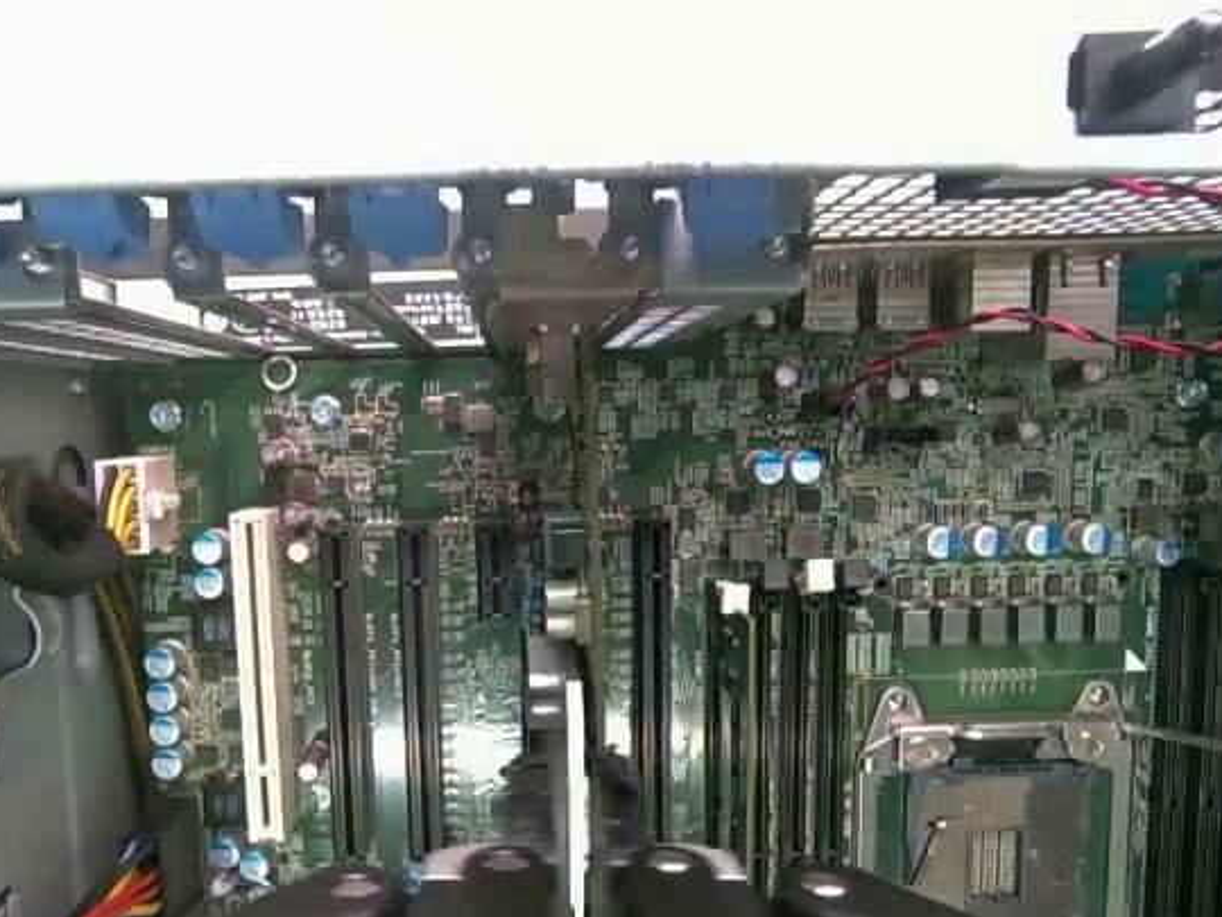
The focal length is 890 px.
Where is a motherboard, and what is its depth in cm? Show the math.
Position in the image: (874, 653)
Edges: (144, 573), (1159, 643)
Size in pixels = √((1159 − 144)² + (643 − 573)²) = 1017 px
Actual size ≈ 27.5 cm
Depth = focal length × actual size / size in pixels = 890 × 27.5 / 1017 = 24.1 cm
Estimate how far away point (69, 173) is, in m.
0.082
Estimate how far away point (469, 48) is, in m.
0.081
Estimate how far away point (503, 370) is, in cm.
23.1
